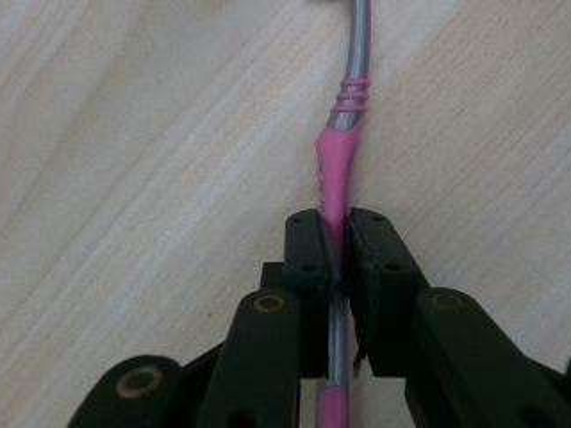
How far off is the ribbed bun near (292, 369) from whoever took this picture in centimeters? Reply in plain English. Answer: I can't tell, because I don't see any ribbed bun.
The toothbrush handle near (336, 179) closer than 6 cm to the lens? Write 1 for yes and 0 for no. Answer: 0
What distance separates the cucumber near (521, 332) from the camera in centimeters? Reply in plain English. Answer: There isn't a cucumber in this view.
